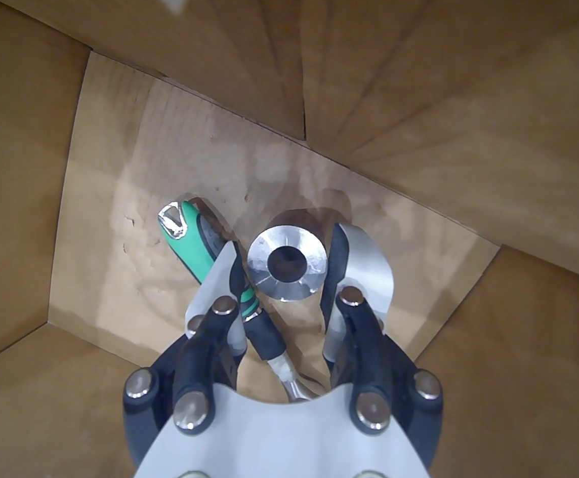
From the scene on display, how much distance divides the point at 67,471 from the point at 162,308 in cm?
10.8

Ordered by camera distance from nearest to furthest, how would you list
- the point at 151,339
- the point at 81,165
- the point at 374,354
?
the point at 374,354 < the point at 81,165 < the point at 151,339

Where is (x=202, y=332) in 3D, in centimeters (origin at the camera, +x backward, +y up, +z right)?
(-7.7, -3.0, -2.8)

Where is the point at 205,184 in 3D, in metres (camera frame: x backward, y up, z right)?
(-0.156, 0.032, -0.055)

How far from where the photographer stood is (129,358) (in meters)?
0.205

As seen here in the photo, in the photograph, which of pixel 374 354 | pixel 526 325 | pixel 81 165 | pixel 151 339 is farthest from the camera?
pixel 151 339

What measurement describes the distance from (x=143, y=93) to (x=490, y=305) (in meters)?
0.250

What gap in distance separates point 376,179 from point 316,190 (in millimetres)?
36

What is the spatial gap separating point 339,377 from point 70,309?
0.752ft

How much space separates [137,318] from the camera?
19.1cm

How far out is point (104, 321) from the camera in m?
0.195

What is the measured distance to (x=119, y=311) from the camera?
0.627 feet

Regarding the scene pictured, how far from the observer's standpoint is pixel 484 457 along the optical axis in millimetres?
109

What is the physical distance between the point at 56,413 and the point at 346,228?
0.229 m

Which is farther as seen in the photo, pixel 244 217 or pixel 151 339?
pixel 151 339

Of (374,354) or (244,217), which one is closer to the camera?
(374,354)

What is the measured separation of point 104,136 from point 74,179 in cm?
3.9

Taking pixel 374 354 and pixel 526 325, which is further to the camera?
pixel 526 325

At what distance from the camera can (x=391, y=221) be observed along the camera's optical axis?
0.502 ft

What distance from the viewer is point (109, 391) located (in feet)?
0.615

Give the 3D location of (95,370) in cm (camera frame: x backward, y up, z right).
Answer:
(-19.5, -10.8, -15.8)

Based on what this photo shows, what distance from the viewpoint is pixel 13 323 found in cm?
17.6

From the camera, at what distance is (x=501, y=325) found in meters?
0.135
